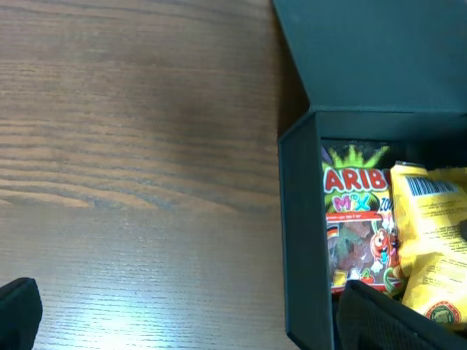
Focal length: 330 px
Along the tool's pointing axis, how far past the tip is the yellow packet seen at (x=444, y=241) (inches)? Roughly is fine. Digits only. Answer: 6
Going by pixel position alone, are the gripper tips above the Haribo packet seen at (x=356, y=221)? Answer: no
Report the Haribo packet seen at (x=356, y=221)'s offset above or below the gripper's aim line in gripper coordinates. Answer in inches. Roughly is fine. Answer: 3 down
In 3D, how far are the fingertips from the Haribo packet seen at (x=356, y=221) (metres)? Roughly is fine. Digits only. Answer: 0.24
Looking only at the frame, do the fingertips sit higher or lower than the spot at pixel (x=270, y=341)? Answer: higher
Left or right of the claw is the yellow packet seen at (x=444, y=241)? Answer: right
